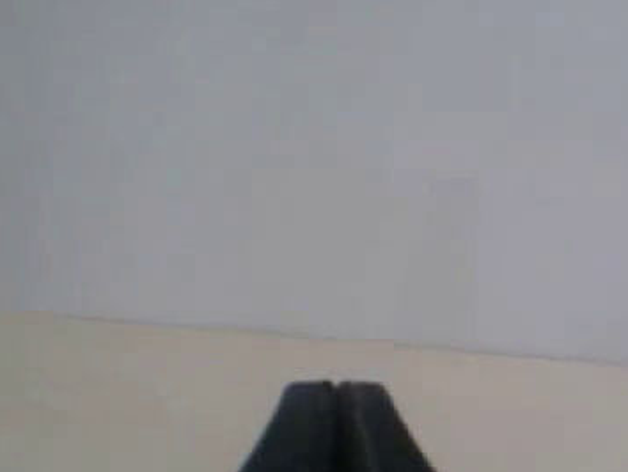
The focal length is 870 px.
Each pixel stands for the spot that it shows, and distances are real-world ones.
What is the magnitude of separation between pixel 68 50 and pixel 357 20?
0.21 meters

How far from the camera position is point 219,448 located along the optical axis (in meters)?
0.57

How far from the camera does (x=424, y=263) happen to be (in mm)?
715

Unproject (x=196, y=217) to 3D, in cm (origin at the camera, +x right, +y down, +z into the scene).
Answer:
(-9.2, -1.5, 68.3)

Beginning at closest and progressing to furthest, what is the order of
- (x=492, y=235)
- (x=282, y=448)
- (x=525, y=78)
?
(x=282, y=448) → (x=525, y=78) → (x=492, y=235)

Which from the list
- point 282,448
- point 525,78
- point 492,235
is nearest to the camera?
point 282,448

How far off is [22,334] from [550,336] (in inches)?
16.98

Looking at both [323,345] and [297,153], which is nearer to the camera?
[297,153]

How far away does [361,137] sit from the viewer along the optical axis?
0.67m

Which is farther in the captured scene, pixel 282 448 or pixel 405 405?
pixel 405 405

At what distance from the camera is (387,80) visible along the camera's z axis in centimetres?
65.5

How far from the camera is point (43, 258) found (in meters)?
0.69

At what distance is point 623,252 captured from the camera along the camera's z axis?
72.5cm

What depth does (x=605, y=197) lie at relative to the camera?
70.5 centimetres

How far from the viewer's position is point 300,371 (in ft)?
2.20

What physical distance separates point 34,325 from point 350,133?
286 millimetres

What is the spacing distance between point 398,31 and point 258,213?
0.581ft

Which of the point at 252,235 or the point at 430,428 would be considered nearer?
the point at 430,428

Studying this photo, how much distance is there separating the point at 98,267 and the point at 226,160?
133 millimetres

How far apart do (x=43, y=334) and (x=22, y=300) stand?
0.138 feet

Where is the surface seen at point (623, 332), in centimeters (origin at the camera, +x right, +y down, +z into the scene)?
(26.8, 8.3, 75.4)

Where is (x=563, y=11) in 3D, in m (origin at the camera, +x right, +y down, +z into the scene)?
(0.186, -0.168, 0.646)

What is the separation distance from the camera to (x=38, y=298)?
698 mm
